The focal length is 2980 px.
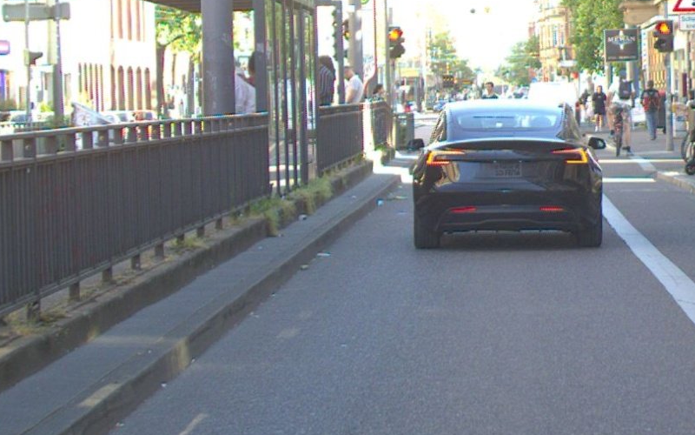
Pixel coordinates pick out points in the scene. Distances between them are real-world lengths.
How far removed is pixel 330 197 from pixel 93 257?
16829 mm

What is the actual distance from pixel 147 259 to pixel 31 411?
591 centimetres

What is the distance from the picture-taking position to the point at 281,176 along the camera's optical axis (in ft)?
94.6

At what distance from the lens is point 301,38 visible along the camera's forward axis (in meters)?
31.8

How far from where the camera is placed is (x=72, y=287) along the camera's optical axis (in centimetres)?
1573

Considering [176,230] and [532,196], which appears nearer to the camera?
[176,230]

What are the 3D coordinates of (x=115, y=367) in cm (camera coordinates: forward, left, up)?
(1490, 115, -74)

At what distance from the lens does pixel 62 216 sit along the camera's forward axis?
15519 mm

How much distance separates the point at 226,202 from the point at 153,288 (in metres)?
5.57

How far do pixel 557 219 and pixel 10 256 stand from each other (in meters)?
14.3

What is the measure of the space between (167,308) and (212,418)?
4.59 metres

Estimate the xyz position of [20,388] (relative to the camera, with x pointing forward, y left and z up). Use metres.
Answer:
(13.28, 1.44, -0.75)

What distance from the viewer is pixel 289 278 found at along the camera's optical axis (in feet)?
72.5

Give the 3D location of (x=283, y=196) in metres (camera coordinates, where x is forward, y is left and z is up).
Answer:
(29.01, 0.62, 0.21)

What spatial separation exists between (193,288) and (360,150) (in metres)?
22.4

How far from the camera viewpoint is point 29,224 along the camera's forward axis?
14.5 meters

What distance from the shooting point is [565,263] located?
2615 cm

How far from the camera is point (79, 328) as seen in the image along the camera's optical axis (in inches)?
605

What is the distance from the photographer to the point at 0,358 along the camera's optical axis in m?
13.7
